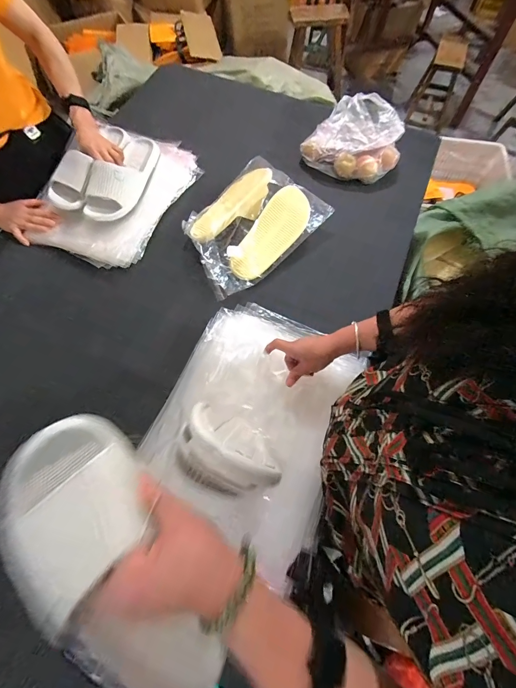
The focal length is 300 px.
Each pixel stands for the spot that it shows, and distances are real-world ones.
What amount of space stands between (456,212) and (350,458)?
3.602 feet

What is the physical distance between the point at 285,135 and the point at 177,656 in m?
1.390

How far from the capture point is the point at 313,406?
580 mm

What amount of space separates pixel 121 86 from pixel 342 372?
4.376ft

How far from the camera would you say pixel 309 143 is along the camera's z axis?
76.0 cm

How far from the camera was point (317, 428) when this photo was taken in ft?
1.839

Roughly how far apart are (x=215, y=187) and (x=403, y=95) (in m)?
1.597

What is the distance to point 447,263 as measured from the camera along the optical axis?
106.8 cm

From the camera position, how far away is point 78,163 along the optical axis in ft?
2.375

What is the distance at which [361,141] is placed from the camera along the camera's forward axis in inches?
28.35

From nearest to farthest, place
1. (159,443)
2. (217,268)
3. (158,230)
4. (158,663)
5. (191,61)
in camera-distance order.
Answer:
(158,663) < (159,443) < (217,268) < (158,230) < (191,61)

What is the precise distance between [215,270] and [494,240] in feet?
3.433

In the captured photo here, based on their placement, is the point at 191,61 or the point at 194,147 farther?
the point at 191,61

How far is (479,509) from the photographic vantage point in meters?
0.189

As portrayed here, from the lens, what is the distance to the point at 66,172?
732 mm

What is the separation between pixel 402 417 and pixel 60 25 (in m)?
2.761

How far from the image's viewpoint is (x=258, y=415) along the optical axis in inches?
22.93

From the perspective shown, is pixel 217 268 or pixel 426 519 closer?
pixel 426 519

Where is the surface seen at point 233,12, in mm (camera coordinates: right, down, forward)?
(-160, -2259, 1807)

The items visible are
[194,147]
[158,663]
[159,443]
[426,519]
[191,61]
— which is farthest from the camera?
[191,61]

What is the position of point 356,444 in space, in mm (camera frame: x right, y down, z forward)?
(115, 111, 349)

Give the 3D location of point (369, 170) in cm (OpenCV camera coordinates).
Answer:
(30.7, -47.6, 73.9)

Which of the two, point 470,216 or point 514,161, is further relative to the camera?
point 514,161
